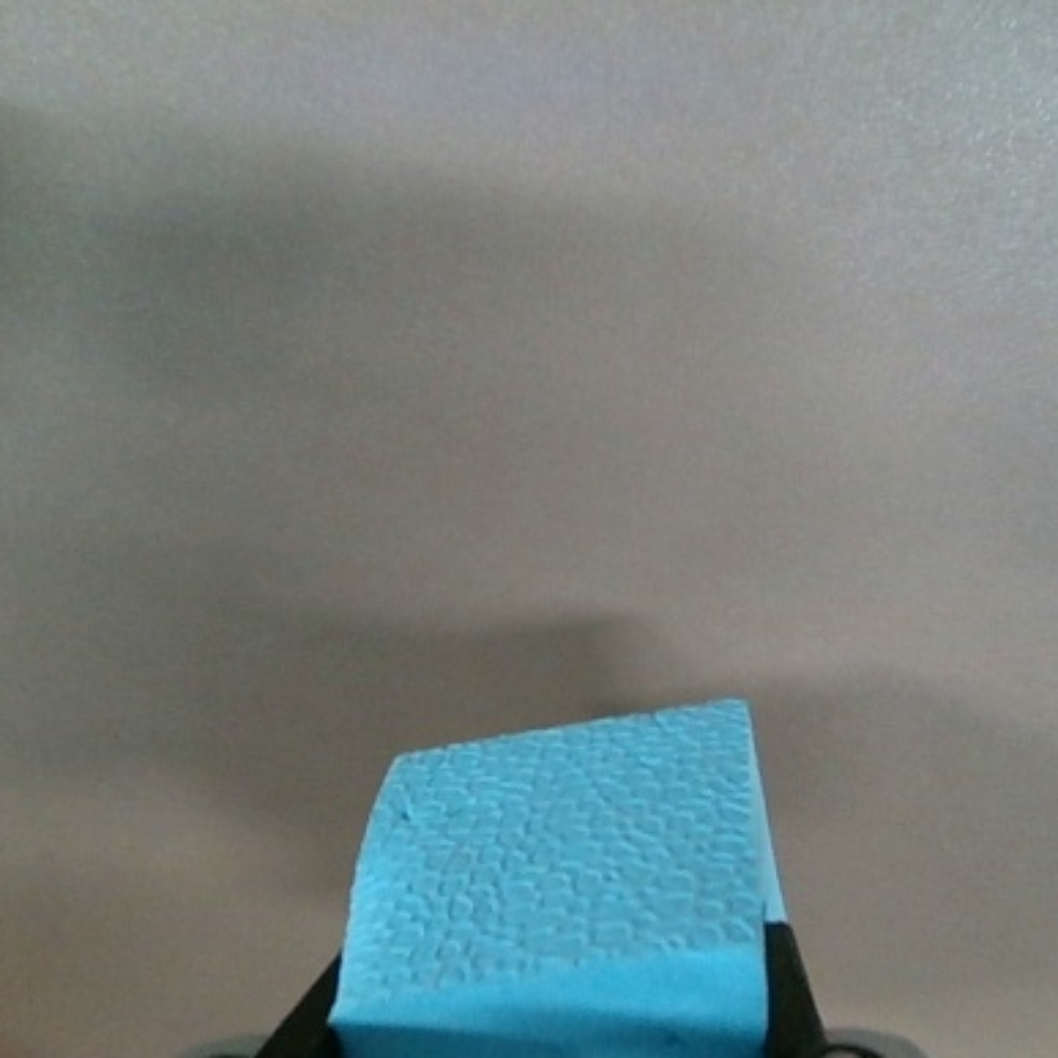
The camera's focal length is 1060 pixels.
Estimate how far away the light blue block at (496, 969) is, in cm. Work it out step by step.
Actual span ≈ 5.0 cm
Edge pixels: (343, 969), (764, 969)
Apparent span = 764 - 343 = 421 px
Distance from the camera = focal length · actual span / apparent span = 1060 · 5.0 / 421 = 12.6 cm
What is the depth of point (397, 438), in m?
0.21
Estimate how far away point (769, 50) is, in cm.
17.8
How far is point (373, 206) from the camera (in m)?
0.19
